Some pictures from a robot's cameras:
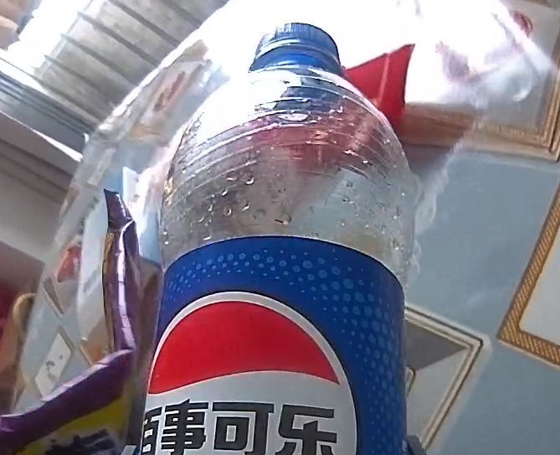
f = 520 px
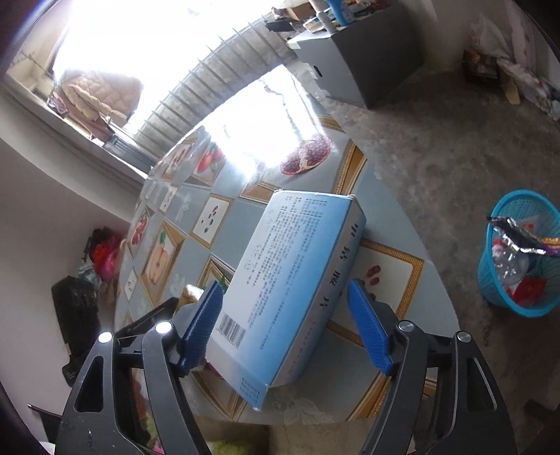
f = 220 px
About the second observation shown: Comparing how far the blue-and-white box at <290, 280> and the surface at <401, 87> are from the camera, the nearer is the blue-and-white box at <290, 280>.
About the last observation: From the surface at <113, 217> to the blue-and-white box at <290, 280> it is 142.0cm.
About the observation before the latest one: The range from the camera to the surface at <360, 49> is 31.6cm.
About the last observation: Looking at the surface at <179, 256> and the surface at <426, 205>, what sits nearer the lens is the surface at <179, 256>.
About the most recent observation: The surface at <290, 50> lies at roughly 159.1cm from the camera.
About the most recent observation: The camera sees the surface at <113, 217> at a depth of 103.4cm.
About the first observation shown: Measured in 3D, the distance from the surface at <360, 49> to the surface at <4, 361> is 123.8cm.
